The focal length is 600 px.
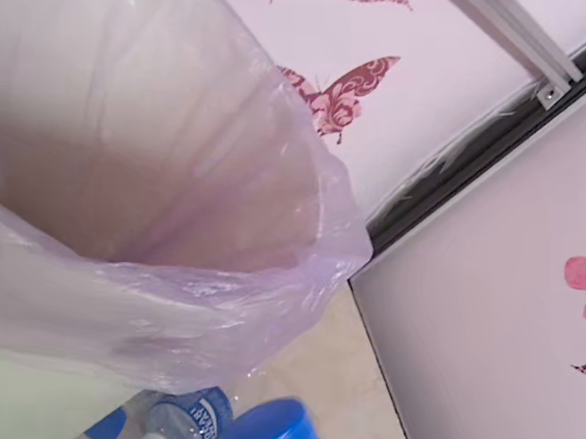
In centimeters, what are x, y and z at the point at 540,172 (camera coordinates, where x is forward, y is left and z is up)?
(80.2, -34.8, 6.2)

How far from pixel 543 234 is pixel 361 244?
1.710 ft

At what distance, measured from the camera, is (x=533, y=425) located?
744 millimetres

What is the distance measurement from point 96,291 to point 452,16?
546 millimetres

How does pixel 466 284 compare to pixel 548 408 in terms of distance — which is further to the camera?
pixel 466 284

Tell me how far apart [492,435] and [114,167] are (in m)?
0.595

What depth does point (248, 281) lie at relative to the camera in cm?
27.2

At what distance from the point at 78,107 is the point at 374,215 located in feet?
1.866

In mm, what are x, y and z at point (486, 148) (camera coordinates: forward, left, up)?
(853, -287, 97)

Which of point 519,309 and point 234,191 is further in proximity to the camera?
point 519,309

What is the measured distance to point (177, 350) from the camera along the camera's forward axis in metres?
0.276

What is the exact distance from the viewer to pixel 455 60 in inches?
28.65

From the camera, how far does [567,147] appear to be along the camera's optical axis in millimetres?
779

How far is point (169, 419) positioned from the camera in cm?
52.6

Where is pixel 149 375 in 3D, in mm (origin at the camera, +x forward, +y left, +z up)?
(277, 62, -66)

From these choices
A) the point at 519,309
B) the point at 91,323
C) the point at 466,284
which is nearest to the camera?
the point at 91,323

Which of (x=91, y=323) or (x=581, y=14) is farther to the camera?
(x=581, y=14)

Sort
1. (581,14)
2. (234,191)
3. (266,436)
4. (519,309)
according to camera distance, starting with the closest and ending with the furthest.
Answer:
(266,436), (234,191), (581,14), (519,309)

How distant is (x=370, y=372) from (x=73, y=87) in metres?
0.538

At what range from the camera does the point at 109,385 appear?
322mm

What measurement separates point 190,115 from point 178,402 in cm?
23.2

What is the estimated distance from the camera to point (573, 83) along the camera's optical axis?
76.3 cm

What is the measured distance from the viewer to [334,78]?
2.292ft
